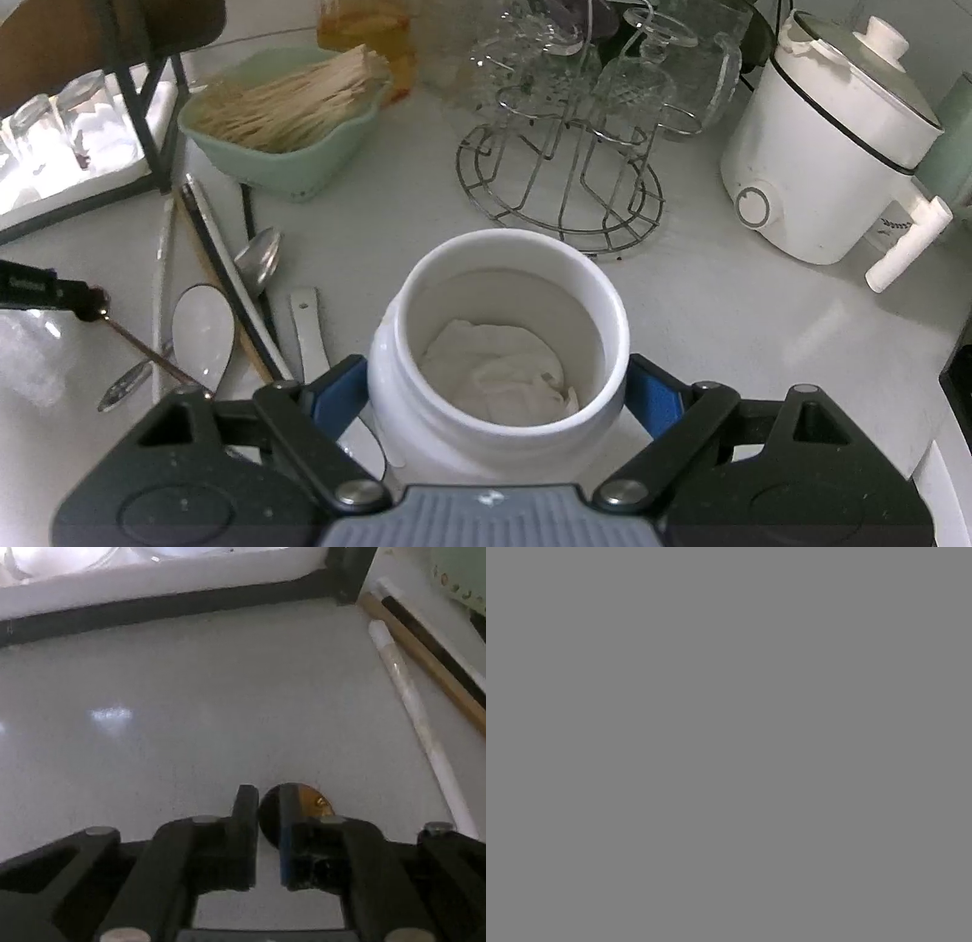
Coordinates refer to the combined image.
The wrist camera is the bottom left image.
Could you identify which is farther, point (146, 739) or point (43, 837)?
point (146, 739)

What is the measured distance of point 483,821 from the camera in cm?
19.0

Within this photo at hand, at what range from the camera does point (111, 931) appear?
0.066 metres

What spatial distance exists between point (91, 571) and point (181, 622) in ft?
0.158

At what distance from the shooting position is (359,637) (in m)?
0.224

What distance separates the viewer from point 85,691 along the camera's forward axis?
0.652ft

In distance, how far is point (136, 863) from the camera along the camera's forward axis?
0.286 feet

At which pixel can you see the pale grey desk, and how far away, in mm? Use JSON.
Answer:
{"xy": [116, 723], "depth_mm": 194}

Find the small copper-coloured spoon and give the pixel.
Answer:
(308, 802)

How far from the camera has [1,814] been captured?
0.568 feet

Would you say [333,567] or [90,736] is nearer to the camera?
[90,736]

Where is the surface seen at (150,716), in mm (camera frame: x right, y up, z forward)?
(-38, 11, 197)

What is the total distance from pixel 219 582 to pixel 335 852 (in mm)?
145

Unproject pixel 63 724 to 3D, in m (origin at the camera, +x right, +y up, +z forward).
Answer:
(-0.074, 0.007, 0.191)

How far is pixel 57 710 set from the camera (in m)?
0.194

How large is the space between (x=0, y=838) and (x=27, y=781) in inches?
1.01

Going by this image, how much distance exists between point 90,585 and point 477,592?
187 mm

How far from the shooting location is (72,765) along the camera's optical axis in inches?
7.27

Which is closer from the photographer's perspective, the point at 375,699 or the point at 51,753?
the point at 51,753
